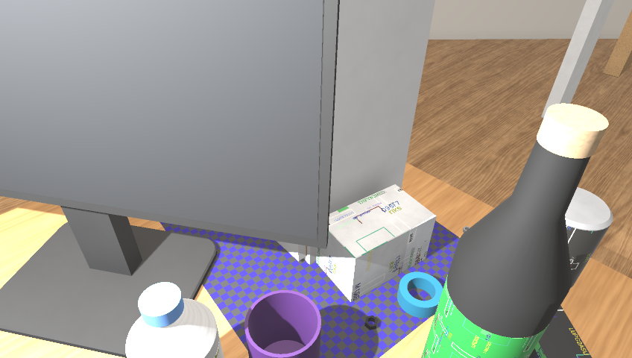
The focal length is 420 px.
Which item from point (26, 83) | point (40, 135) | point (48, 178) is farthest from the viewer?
point (48, 178)

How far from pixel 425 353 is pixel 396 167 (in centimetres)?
25.0

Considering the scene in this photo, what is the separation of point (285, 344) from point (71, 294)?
251 millimetres

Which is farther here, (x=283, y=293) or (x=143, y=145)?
(x=283, y=293)

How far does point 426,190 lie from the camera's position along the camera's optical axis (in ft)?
2.143

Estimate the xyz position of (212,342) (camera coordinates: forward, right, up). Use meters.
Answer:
(0.330, -0.080, -0.127)

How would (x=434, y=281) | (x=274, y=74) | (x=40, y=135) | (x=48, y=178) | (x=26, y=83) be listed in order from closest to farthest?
(x=274, y=74) → (x=26, y=83) → (x=40, y=135) → (x=48, y=178) → (x=434, y=281)

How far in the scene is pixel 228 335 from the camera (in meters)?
0.453

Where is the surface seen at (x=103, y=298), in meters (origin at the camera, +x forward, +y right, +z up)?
(0.475, -0.239, -0.134)

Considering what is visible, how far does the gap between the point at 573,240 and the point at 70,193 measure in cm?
51.9

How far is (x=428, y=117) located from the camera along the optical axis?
2092 mm

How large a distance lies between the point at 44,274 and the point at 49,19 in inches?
12.89

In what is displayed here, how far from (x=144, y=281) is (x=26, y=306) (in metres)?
0.123

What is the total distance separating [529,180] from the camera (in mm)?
249

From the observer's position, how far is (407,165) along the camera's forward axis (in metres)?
0.704

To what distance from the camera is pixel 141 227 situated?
56.4cm

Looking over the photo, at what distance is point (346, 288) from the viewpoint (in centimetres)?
48.6

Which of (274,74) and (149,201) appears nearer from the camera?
(274,74)

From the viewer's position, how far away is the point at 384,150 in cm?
52.2

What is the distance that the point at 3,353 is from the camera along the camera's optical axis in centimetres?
43.3

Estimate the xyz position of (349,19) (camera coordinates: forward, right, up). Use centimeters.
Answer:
(37.5, 2.9, 14.1)

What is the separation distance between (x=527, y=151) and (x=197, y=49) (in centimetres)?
187.5

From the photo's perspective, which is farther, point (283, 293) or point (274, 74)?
point (283, 293)
